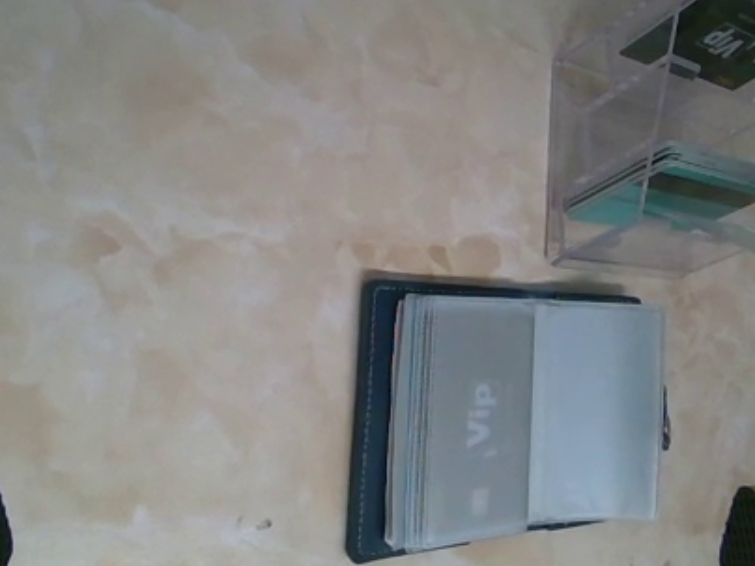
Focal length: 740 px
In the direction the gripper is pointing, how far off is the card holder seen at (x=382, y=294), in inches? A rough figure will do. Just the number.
7
